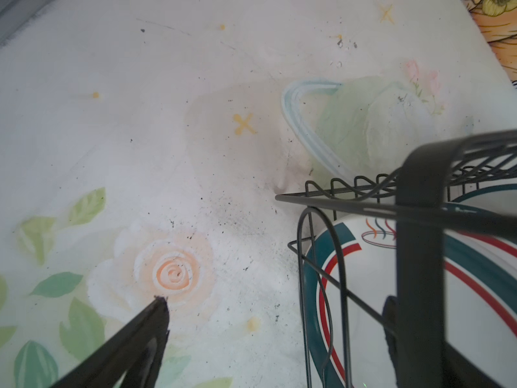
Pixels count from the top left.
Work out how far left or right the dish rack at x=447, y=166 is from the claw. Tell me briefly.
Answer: Just about 39 mm right.
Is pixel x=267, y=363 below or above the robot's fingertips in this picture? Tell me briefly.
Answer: Pixel x=267, y=363 appears below the robot's fingertips in the picture.
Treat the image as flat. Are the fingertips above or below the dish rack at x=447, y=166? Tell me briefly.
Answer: The fingertips appear below the dish rack at x=447, y=166 in the image.
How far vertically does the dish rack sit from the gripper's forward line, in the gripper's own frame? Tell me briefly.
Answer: Nudge it 69 mm up.
